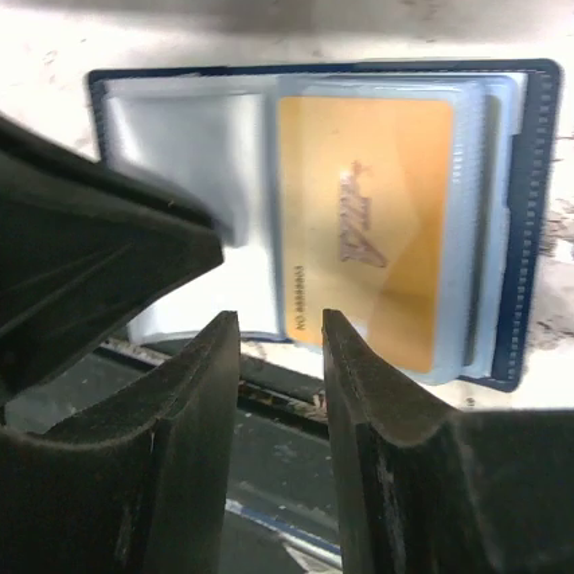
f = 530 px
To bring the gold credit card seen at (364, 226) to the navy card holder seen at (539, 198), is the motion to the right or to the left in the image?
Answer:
right
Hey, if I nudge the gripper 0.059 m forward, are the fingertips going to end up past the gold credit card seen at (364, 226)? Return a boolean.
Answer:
true
